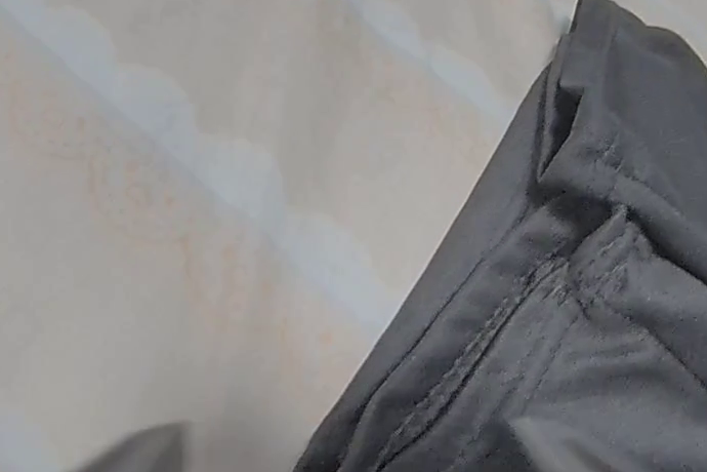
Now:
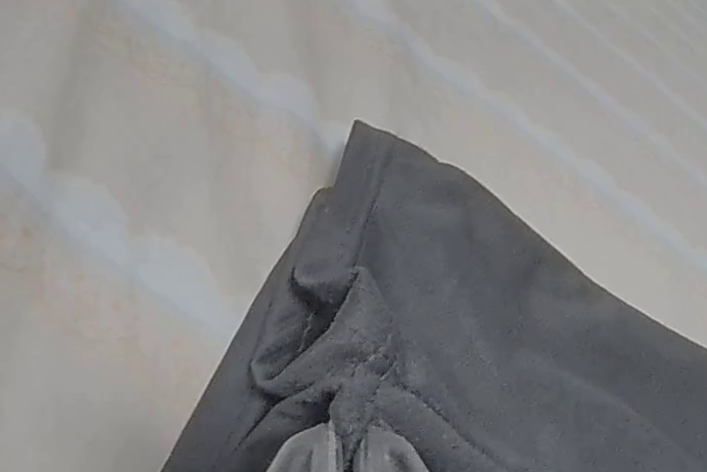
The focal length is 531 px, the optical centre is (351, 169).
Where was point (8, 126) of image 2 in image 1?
out of view
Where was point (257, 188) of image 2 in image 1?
[512, 29]
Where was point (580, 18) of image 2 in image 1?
out of view
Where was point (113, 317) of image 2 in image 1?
[417, 92]
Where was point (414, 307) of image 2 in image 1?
[648, 118]
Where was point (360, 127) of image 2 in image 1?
out of view
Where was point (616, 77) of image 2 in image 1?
out of view
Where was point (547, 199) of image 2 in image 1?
out of view
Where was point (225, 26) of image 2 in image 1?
out of view
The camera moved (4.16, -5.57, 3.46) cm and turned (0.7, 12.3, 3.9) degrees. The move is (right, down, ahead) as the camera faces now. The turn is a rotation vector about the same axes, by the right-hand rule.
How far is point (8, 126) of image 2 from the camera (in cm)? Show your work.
In image 1: out of view, so can't triangulate
Depth by eye ≈ 12.9 cm
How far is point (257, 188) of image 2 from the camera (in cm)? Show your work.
In image 1: (512, 29)
Lens distortion: small
Without the rotation = (512, 29) rotated by (-0.7, -12.3, -3.9) degrees = (384, 35)
Shift in y = 35 - 188 = -153 px
Pixels from centre = 35 - 169 = -134 px
Depth = (focal length × move down - pixels from centre × move ahead) / shift = (531 × (-5.57) - (-134) × 3.46) / (-153) = (-2957.67 - (-463.64)) / (-153) = -2494.03 / (-153) = 16.3 cm
